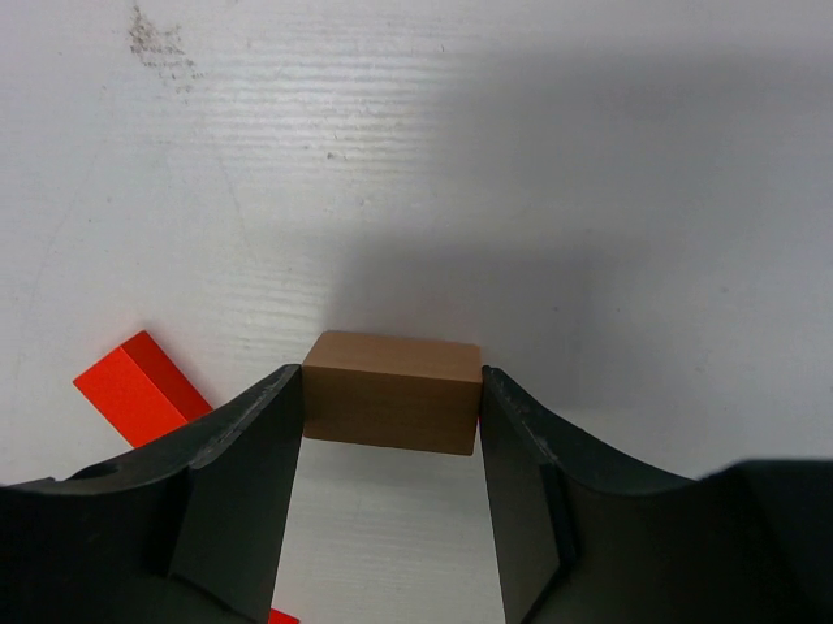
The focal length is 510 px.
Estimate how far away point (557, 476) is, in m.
0.072
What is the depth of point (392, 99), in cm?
13.5
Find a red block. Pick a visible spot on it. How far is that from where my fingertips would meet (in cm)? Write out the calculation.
Where the fingertips would meet: pixel (392, 377), depth ≈ 14.9 cm
Red block: pixel (139, 390), depth ≈ 16.1 cm
Ahead = object depth - fingertip depth = 16.1 - 14.9 = 1.2 cm
Right of the fingertips ≈ -8.1 cm
Down from the fingertips ≈ 0.6 cm
Distance = sqrt(ahead^2 + right^2 + down^2) = sqrt(1.2^2 + (-8.1)^2 + 0.6^2) = 8.2 cm
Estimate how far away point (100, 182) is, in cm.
15.0
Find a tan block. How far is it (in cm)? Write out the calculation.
Pixel: (378, 390)
Edge pixels: (304, 382), (479, 401)
Size in the image = sqrt((479 - 304)^2 + (401 - 382)^2) = 176 px
Real size ≈ 4.8 cm
Distance from the camera = focal length * real size / size in the image = 510 * 4.8 / 176 = 13.9 cm
